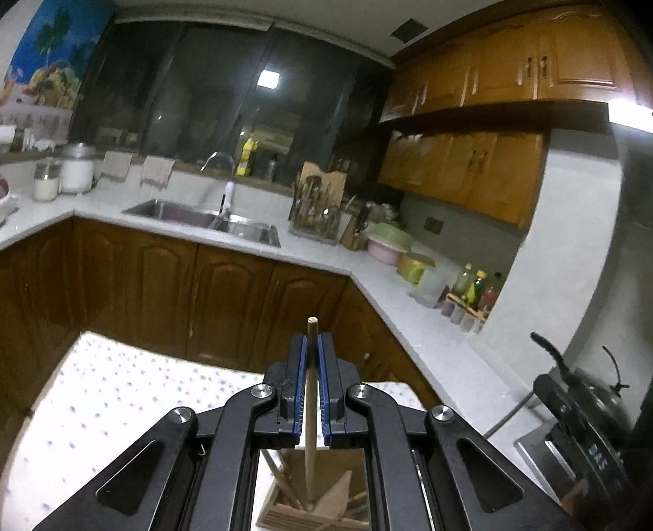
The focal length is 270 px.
From where the picture was taken, the dotted tablecloth at [119, 394] is about 30.6 centimetres away.
The surface at [306, 307] is at a depth of 129.9 centimetres.
Between the surface at [309, 293] and the surface at [434, 424], the one that comes first in depth is the surface at [434, 424].
